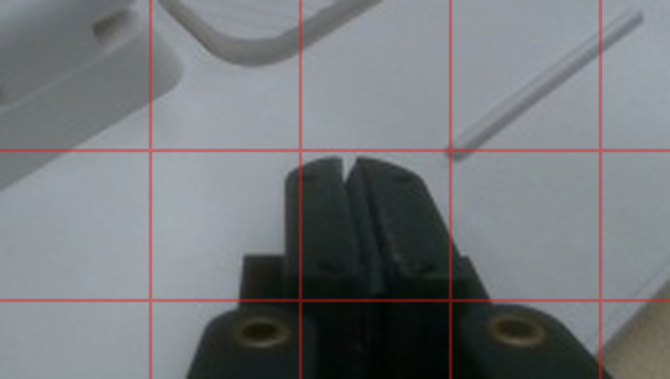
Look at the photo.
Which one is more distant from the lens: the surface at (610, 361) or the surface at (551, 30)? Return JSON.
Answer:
{"answer": "surface at (551, 30)"}
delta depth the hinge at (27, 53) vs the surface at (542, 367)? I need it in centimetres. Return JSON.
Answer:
{"answer_cm": 4.7}
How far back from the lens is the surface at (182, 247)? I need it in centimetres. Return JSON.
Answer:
{"answer_cm": 11.6}
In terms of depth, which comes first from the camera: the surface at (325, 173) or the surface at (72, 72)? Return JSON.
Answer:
{"answer": "surface at (325, 173)"}
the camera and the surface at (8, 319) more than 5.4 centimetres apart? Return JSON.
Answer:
{"answer": true}
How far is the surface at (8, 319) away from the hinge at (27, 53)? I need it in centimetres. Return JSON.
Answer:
{"answer_cm": 4.3}
